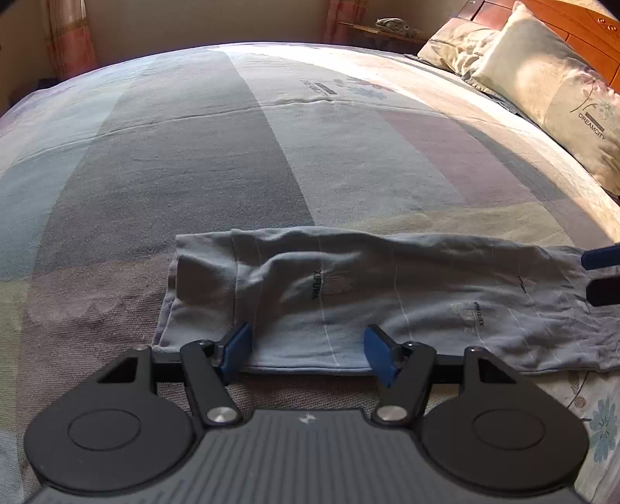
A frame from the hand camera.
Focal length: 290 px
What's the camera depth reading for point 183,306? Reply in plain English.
I'd say 15.4cm.
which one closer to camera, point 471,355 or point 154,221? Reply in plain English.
Point 471,355.
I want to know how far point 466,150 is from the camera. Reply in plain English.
Looks like 35.9cm.
